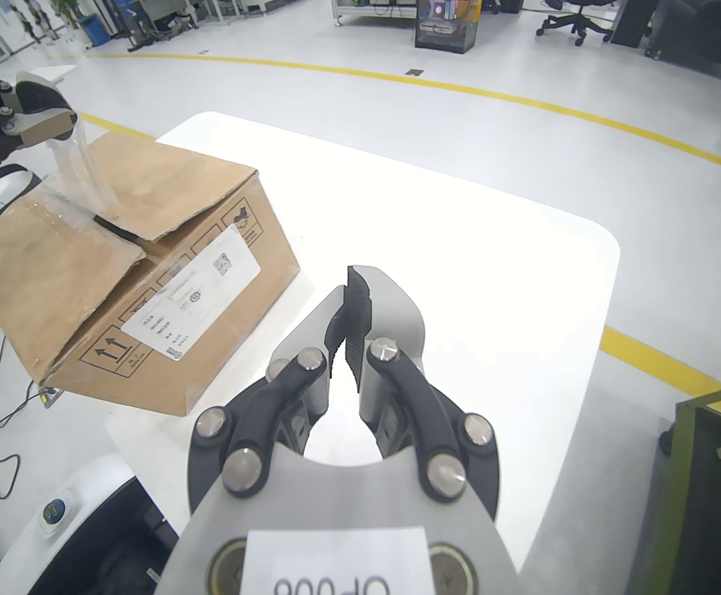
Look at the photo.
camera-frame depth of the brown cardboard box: 20.6 cm.
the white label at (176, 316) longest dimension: 12.8 cm.
